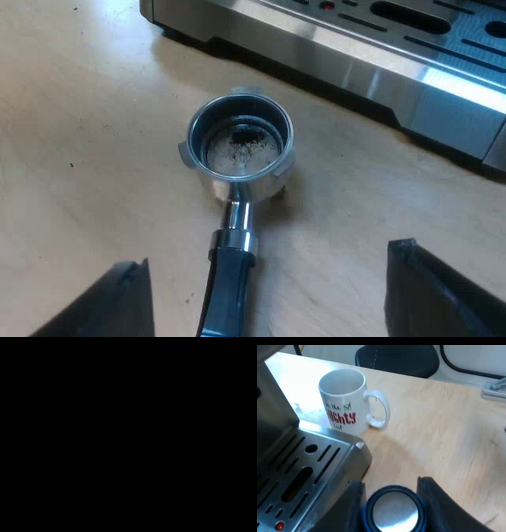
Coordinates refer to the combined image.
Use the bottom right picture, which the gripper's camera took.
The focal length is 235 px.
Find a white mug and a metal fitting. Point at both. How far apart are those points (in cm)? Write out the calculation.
White mug: at (344, 399), depth ≈ 37.8 cm
Metal fitting: at (494, 389), depth ≈ 48.7 cm
Difference in the image plane ≈ 29.1 cm
Depth difference = 48.7 − 37.8 = 10.9 cm
Total distance = √(difference in the image plane² + depth difference²) = √(29.1² + 10.9²) = 31.1 cm
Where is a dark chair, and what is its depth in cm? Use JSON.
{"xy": [397, 358], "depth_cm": 93.8}
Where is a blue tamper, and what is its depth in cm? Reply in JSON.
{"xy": [395, 513], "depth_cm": 9.4}
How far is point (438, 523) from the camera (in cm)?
8.7
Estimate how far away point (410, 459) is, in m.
0.40
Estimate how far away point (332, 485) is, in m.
0.31
